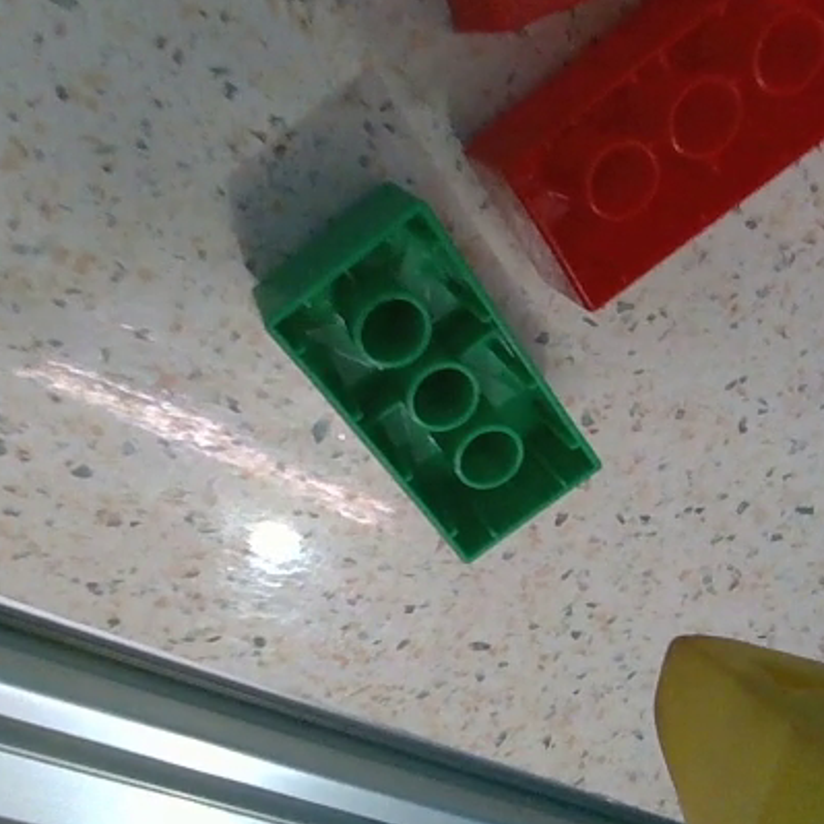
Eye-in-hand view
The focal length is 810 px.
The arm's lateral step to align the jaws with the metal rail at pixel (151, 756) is 0.036 m to the left.
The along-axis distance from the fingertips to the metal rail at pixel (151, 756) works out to 0.058 m.
